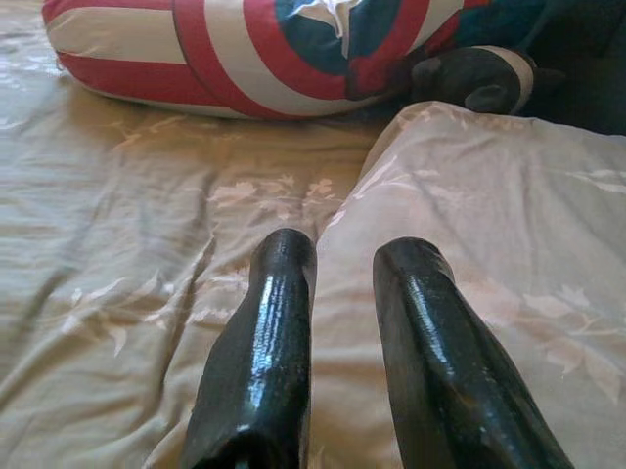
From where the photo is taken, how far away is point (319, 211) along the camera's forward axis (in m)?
0.554

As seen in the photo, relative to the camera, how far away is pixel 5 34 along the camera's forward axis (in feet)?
2.798

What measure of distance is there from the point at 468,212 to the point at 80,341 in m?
0.390

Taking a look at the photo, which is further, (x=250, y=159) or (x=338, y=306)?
(x=250, y=159)

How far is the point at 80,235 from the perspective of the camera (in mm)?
447

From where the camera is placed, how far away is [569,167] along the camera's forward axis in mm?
481

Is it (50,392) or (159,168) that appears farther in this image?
(159,168)

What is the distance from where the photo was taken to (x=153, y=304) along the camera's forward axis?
1.276 feet

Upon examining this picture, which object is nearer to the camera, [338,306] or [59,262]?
[338,306]

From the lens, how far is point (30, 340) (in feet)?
1.123

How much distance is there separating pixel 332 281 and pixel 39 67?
78.9 cm

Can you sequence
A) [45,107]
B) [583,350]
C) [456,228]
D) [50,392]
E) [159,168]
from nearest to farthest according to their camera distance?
1. [583,350]
2. [50,392]
3. [456,228]
4. [159,168]
5. [45,107]

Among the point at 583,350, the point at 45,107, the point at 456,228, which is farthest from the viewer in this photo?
the point at 45,107

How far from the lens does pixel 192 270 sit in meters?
0.434

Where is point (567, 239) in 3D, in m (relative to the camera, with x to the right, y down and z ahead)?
(0.241, 0.006, 0.370)

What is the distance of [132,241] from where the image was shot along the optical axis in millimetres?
452

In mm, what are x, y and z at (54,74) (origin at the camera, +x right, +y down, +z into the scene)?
(-495, -304, 742)

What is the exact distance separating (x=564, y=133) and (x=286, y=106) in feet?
1.365

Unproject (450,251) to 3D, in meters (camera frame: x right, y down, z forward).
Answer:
(0.120, 0.016, 0.348)

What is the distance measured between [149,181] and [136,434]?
346 millimetres

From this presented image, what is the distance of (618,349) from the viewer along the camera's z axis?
0.888ft

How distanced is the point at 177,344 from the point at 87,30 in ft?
1.694

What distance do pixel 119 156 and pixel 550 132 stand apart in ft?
2.039
